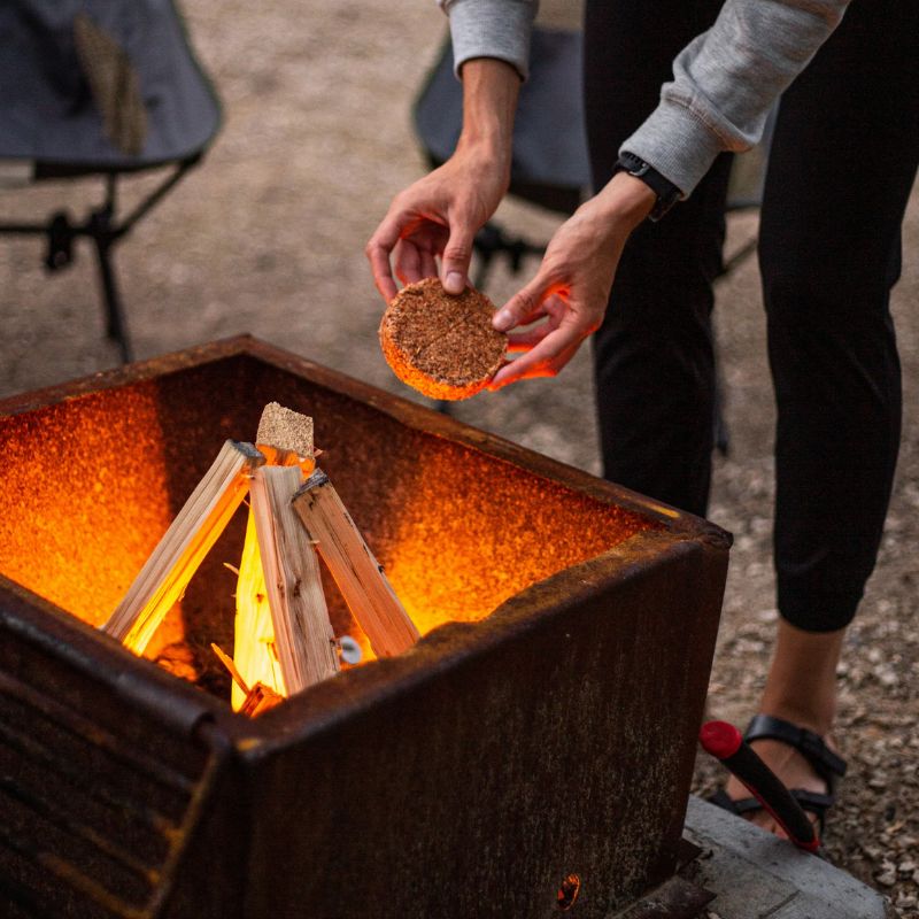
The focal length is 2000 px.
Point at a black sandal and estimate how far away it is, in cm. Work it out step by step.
Position in the image: (808, 751)
Endpoints: (709, 798), (846, 765)
Span in pixels = √((846 - 709)² + (798 - 765)²) = 141 px
Physical span ≈ 12.9 cm
Depth = focal length × physical span / span in pixels = 2000 × 12.9 / 141 = 183.0 cm
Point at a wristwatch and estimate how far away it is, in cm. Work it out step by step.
Position in the image: (650, 182)
Endpoints: (622, 152), (672, 206)
Span in pixels = √((672 - 622)² + (206 - 152)²) = 74 px
Physical span ≈ 5.9 cm
Depth = focal length × physical span / span in pixels = 2000 × 5.9 / 74 = 159.5 cm
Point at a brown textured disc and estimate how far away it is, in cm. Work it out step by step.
Position in the image: (441, 340)
Endpoints: (388, 306), (494, 373)
Span in pixels = √((494 - 388)² + (373 - 306)²) = 125 px
Physical span ≈ 10.2 cm
Depth = focal length × physical span / span in pixels = 2000 × 10.2 / 125 = 163.2 cm
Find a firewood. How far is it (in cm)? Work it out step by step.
Position in the image: (292, 581)
Endpoints: (269, 466), (310, 685)
Span in pixels = √((310 - 269)² + (685 - 466)²) = 223 px
Physical span ≈ 16.5 cm
Depth = focal length × physical span / span in pixels = 2000 × 16.5 / 223 = 148.0 cm
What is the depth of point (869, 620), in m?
2.235
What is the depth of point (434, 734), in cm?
132.6
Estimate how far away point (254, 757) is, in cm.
122.5
